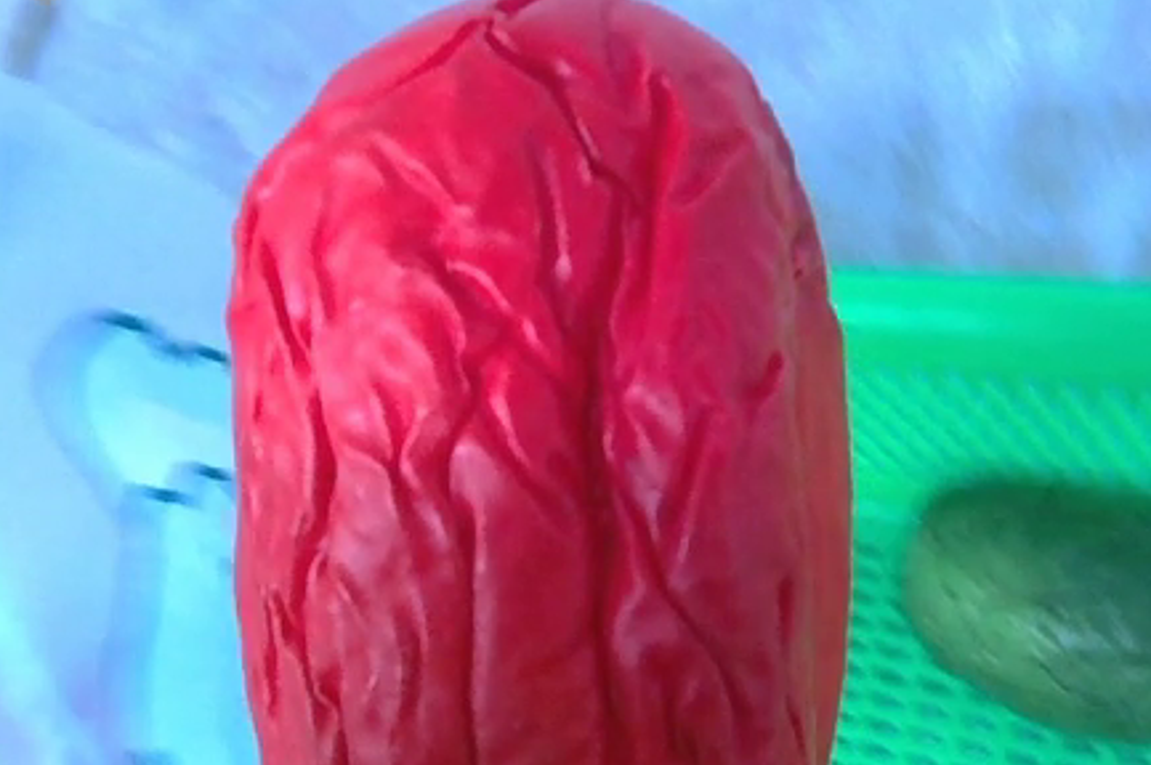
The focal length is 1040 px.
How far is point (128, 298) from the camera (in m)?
0.467
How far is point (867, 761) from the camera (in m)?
0.271
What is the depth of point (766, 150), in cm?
7.7
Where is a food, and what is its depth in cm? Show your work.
Position in the image: (1093, 609)
Edges: (1064, 730), (1100, 493)
Apparent size = sqrt((1100 - 1064)^2 + (730 - 493)^2) = 240 px
Actual size ≈ 5.3 cm
Distance from the camera = focal length * actual size / apparent size = 1040 * 5.3 / 240 = 23.0 cm
